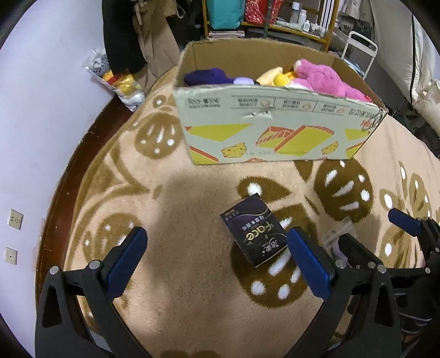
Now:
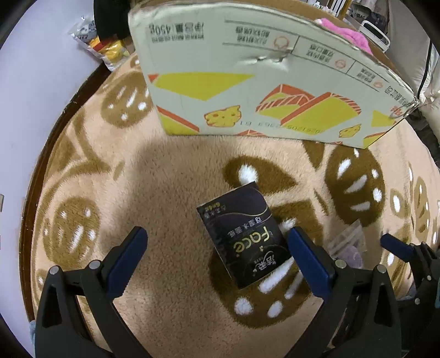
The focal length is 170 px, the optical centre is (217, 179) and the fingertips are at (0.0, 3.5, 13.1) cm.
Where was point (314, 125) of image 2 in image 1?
[300, 148]
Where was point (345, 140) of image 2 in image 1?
[329, 155]
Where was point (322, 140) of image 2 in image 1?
[310, 158]
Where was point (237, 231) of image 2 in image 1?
[247, 226]
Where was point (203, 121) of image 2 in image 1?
[221, 154]
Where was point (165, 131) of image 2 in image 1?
[193, 162]
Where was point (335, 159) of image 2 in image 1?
[323, 171]
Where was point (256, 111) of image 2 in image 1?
[256, 145]
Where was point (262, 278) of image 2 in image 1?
[270, 259]
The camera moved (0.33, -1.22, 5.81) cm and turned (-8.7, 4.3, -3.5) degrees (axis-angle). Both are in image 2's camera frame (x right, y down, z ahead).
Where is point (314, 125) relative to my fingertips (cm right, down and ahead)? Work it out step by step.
In image 1: (300, 148)
Lens distortion: too large to triangulate
Depth ≈ 12.3 cm
Right of the camera ≈ 8.3 cm
Down from the camera ≈ -4.6 cm
Offset = (right, down, depth) − fingertips = (8.3, -4.6, 12.3) − (0.0, 3.5, 13.1) = (8.3, -8.1, -0.8) cm
If I closed now, would that point be between the fingertips? no
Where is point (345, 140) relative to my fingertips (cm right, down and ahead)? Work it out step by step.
In image 1: (329, 155)
Lens distortion: too large to triangulate
Depth ≈ 14.0 cm
Right of the camera ≈ 13.6 cm
Down from the camera ≈ -4.2 cm
Offset = (right, down, depth) − fingertips = (13.6, -4.2, 14.0) − (0.0, 3.5, 13.1) = (13.6, -7.7, 0.9) cm
If I closed now, would that point be between the fingertips? no
